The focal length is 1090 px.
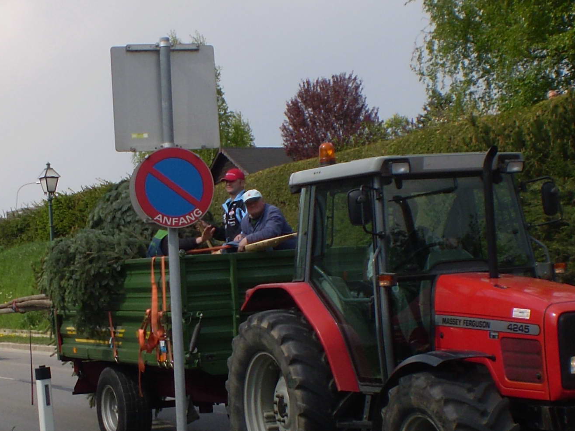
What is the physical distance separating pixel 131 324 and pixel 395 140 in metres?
16.4

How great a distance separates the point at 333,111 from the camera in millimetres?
61426

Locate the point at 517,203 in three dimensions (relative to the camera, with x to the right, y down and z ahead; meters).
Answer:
(1.61, -0.08, 7.85)

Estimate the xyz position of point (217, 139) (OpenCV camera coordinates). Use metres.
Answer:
(-0.41, -0.44, 6.41)

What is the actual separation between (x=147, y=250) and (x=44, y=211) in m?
37.2

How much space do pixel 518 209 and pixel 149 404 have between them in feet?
15.0

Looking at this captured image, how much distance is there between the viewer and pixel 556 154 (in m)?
18.6

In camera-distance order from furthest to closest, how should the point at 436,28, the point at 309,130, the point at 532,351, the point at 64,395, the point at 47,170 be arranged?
1. the point at 309,130
2. the point at 436,28
3. the point at 47,170
4. the point at 64,395
5. the point at 532,351

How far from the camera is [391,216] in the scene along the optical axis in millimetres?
7541

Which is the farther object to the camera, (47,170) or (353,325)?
(47,170)

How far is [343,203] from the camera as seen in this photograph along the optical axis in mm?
8070

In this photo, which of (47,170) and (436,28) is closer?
(47,170)

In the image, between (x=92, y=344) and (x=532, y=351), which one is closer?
(x=532, y=351)

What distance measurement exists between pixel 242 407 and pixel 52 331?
4.43m

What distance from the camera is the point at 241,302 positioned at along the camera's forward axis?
32.2 feet

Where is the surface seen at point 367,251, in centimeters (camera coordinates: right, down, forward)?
(55, 25, 768)

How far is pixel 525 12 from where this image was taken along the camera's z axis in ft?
110

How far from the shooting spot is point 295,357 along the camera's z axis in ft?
25.2

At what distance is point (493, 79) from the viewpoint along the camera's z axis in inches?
1547

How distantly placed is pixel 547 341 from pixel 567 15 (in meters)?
28.7

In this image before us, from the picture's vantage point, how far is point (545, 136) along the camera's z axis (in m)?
18.7

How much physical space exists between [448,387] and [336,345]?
1.37m

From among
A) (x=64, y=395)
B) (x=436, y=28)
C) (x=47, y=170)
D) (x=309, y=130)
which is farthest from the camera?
(x=309, y=130)
